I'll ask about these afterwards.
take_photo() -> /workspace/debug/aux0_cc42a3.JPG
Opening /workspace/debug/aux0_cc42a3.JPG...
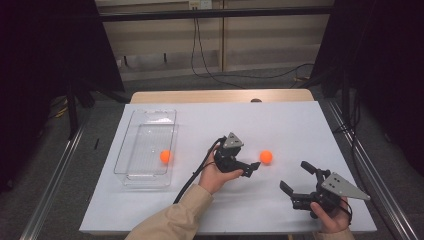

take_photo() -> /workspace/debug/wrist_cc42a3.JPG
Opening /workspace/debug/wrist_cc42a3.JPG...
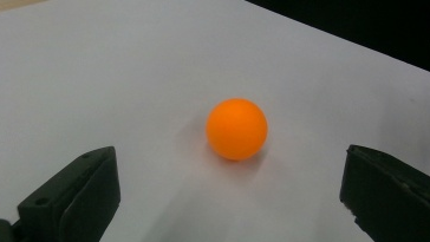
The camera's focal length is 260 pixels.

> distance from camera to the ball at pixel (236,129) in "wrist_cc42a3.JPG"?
Approximately 15.2 cm.
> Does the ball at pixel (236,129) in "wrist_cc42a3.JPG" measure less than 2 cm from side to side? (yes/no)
No.
